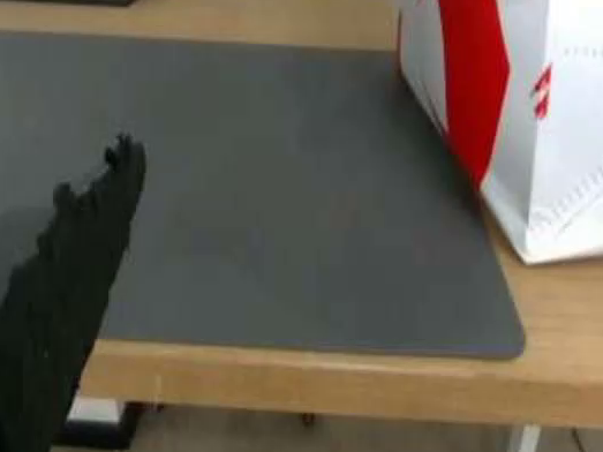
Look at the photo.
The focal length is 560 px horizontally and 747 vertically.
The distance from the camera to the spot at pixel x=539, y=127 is 28.7 cm.
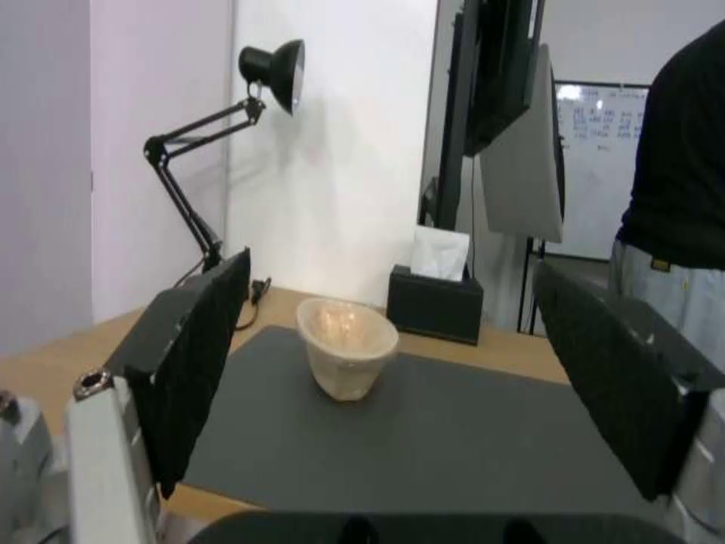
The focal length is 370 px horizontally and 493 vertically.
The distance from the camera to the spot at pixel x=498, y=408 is 52.9 cm.
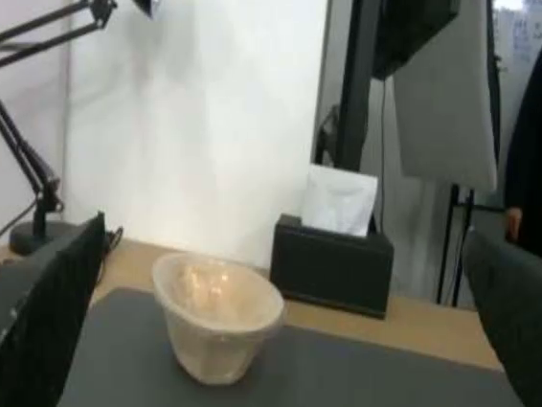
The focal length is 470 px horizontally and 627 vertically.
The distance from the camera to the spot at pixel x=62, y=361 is 10.4 cm.
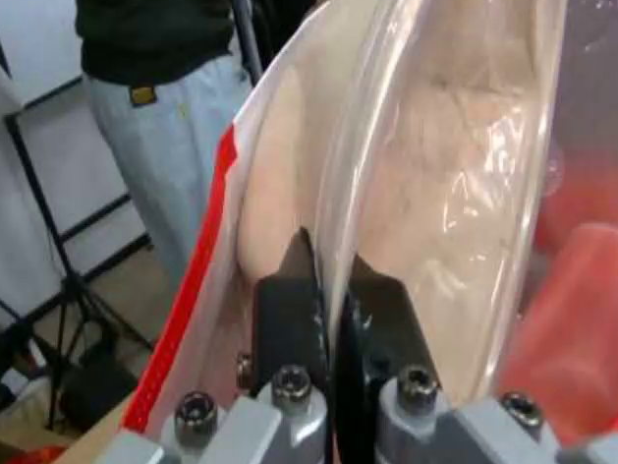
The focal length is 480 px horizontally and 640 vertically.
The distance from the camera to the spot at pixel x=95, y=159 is 233.9 cm.
